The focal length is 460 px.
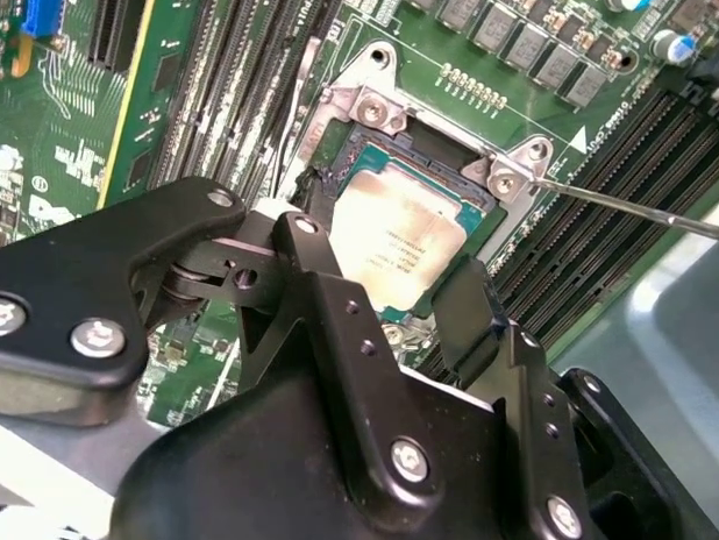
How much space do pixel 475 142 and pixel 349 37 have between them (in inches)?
1.87

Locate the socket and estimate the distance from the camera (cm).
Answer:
(436, 164), 14.5 cm

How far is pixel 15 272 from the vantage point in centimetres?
6.5

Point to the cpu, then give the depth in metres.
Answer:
(396, 233), 0.150 metres

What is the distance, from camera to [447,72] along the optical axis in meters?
0.131

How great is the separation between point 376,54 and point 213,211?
0.223 ft

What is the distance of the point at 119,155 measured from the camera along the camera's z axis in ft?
0.379

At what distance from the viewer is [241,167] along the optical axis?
0.478 ft

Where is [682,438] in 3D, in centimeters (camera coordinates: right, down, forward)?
(9.3, 4.9, 13.2)

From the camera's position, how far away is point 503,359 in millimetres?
112

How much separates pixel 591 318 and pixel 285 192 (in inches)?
4.85

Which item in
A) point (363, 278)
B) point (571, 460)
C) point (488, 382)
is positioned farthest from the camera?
point (363, 278)

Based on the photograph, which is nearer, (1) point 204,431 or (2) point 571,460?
(1) point 204,431

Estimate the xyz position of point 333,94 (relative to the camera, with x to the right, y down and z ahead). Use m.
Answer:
(-0.008, -0.051, 0.134)

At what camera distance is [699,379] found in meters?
0.135

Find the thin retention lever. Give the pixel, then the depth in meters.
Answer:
(641,211), 0.106 meters

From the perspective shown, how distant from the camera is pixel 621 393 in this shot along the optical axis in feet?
0.511

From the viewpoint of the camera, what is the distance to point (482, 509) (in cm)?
7.1

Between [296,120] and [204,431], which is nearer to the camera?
[204,431]

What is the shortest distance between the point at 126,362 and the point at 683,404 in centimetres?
15.0
